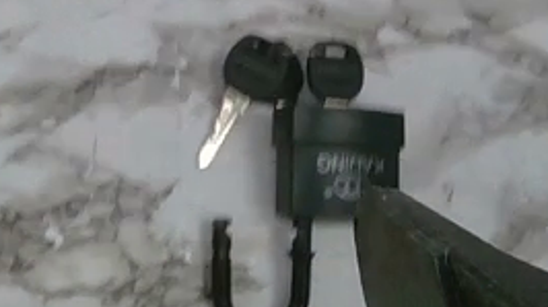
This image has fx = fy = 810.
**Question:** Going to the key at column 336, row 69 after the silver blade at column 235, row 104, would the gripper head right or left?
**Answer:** right

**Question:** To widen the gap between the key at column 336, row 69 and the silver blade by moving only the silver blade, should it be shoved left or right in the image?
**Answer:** left

